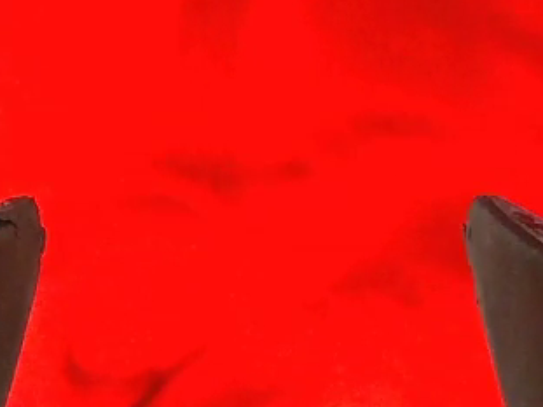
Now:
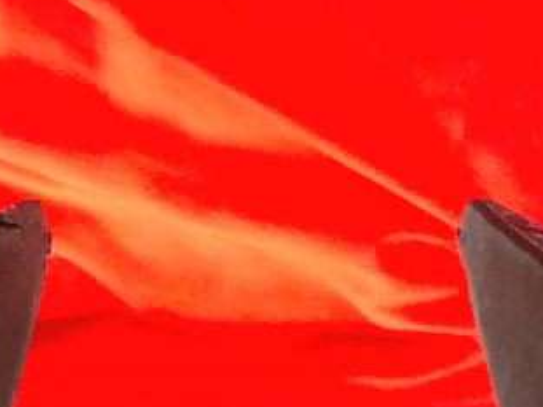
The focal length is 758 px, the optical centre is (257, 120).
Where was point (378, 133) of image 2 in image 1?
out of view
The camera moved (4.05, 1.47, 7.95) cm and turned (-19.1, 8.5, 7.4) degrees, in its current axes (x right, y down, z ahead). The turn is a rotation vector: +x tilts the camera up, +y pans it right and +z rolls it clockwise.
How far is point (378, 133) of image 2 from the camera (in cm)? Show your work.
Match in image 1: out of view, so can't triangulate
Estimated depth ~ 17.1 cm
